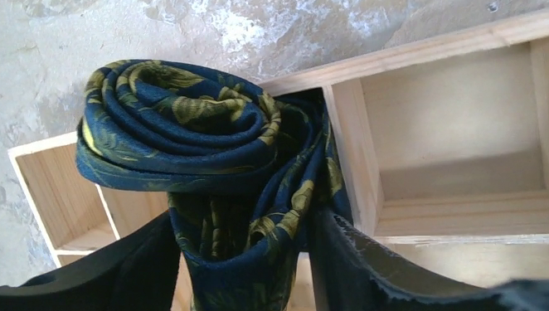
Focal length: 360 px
- Depth-wise, the point at column 180, row 212 or the point at column 271, row 5: which comes first?
A: the point at column 271, row 5
B: the point at column 180, row 212
- B
- Between the point at column 201, row 191 and the point at column 286, row 7, which is nearer the lens?
A: the point at column 286, row 7
B: the point at column 201, row 191
- B
- How far does the camera sit from the point at column 372, row 153?
A: 4.0 in
B: 7.1 in
- B
- What's the distance from my viewpoint to the point at column 66, row 262?
A: 10.2 in
B: 7.1 in
- A
- Can you estimate how far the point at column 66, row 262 is from the point at column 180, row 212?
A: 14.9 in
B: 7.7 in
- B
